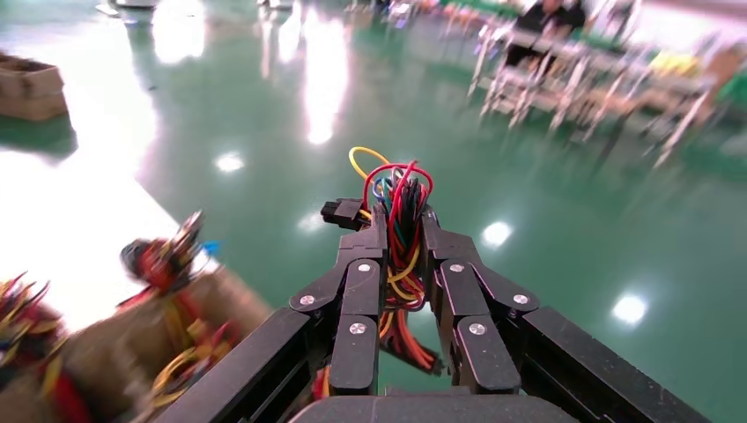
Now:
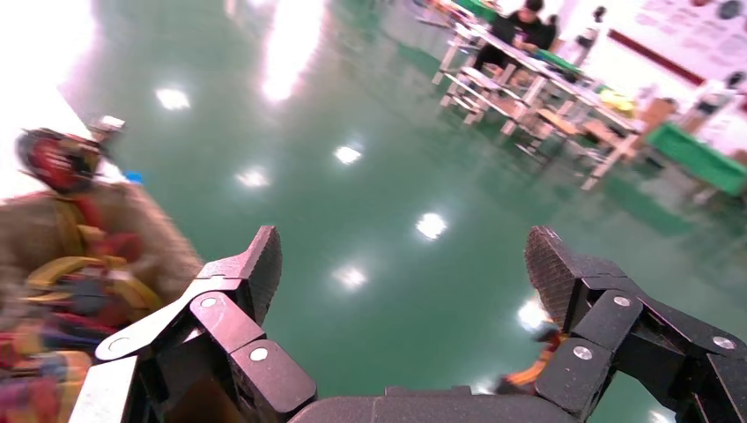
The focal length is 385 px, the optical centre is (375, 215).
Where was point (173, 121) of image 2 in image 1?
[234, 184]
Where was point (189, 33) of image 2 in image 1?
[234, 103]
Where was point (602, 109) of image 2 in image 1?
[657, 77]
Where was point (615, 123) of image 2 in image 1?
[677, 87]
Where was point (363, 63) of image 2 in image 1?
[395, 91]
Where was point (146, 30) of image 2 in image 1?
[197, 109]
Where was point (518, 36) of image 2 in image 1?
[546, 26]
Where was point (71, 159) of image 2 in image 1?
[167, 262]
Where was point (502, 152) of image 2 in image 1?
[555, 147]
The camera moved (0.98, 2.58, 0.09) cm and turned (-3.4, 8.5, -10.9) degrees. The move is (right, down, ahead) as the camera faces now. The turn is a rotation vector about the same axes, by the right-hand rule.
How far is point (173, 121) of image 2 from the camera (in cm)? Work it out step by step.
Match in image 1: (234, 184)
Lens distortion: small
Without the rotation = (234, 184) rotated by (3.4, -8.5, 10.9) degrees = (175, 124)
Disparity in y = 124 − 121 = 3 px, too small to triangulate
Depth by eye ≈ 184.7 cm
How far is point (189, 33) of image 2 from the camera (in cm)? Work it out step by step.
Match in image 1: (234, 103)
Lens distortion: small
Without the rotation = (234, 103) rotated by (3.4, -8.5, 10.9) degrees = (190, 37)
Disparity in y = 37 − 33 = 4 px, too small to triangulate
Depth by eye ≈ 253.4 cm
